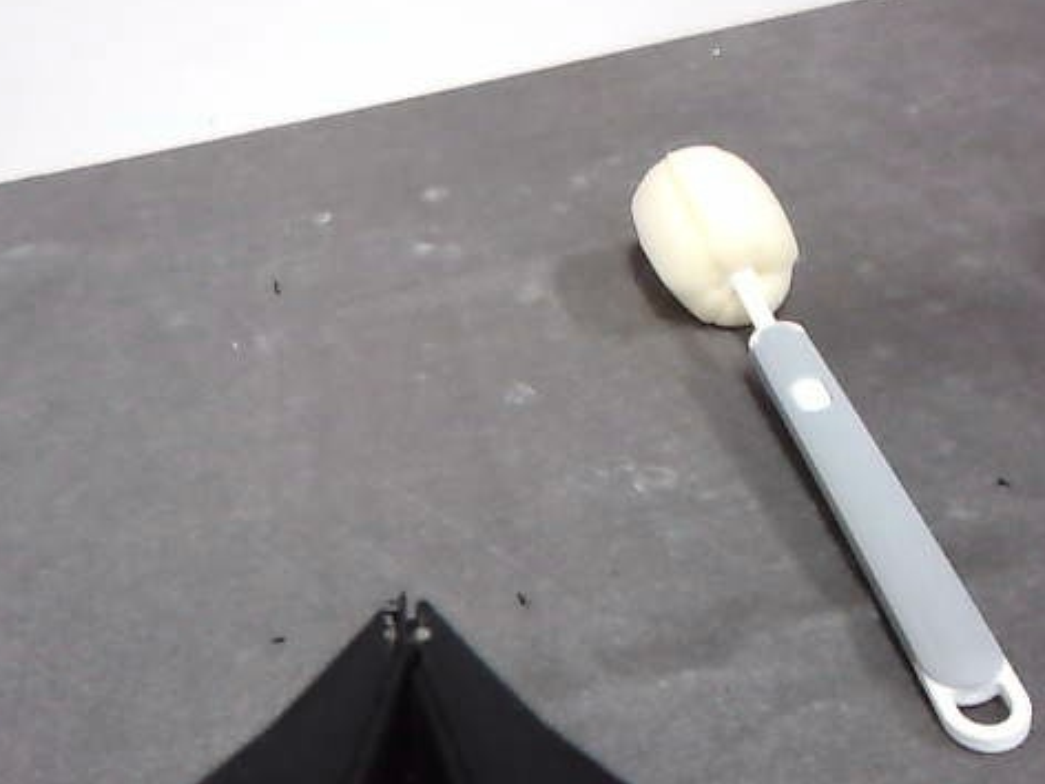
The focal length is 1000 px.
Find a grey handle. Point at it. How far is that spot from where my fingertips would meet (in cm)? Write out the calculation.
Where the fingertips would meet: pixel (405, 636), depth ≈ 13.3 cm
Grey handle: pixel (924, 596), depth ≈ 25.3 cm
Forward = object depth - fingertip depth = 25.3 - 13.3 = 12.0 cm
Right of the fingertips ≈ 13.0 cm
Down from the fingertips ≈ 1.4 cm
Total distance = √(forward² + right² + down²) = √(12.0² + 13.0² + 1.4²) = 17.7 cm
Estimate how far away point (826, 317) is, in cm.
38.6
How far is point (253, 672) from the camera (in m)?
0.285
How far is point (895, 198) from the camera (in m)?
0.459
